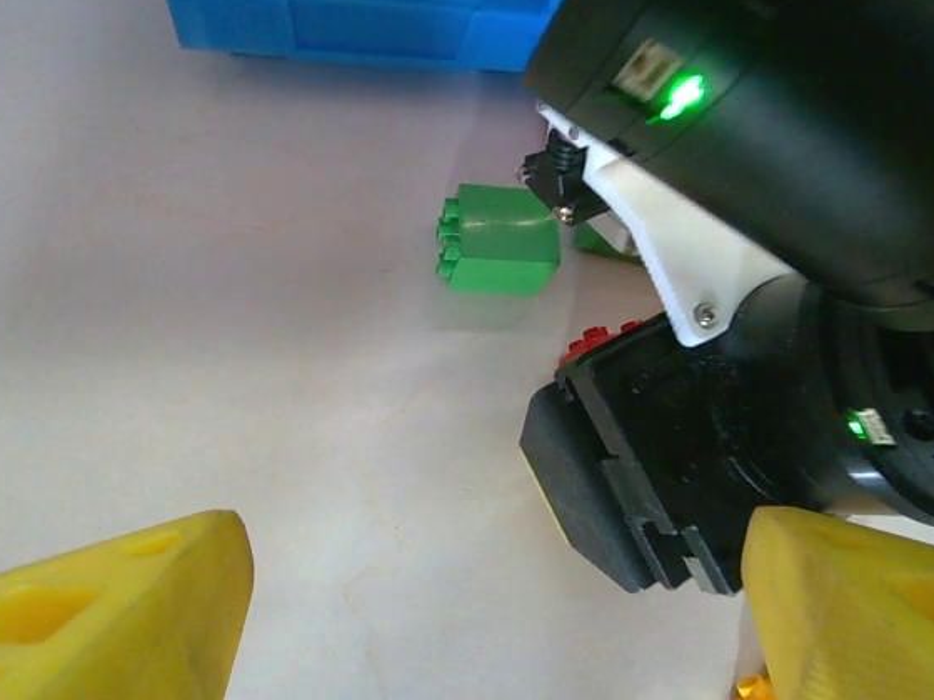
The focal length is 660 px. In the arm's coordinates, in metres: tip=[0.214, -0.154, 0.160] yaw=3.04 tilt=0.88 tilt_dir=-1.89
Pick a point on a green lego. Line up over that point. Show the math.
Green lego: pixel (497, 237)
Spot straight below the gripper: (388, 566)
Gap right in the image: about 0.031 m
Gap up in the image: about 0.113 m
Image right, in the arm's axes = (cos(yaw), sin(yaw)) = (cos(3.04), sin(3.04)) = (-0.995, 0.101)
Image up, in the arm's axes = (-sin(yaw), cos(yaw)) = (-0.101, -0.995)
Move = gap right * image right + gap up * image up = 0.031 * (-0.995, 0.101) + 0.113 * (-0.101, -0.995) = (-0.042, -0.109) m
Target = tip + move = (0.214, -0.154) + (-0.042, -0.109) = (0.172, -0.263) m
Length of the move = sqrt((-0.042)^2 + (-0.109)^2) = 0.117 m
Lined up already (within 0.02 m)? 0.117 >= 0.02, so no
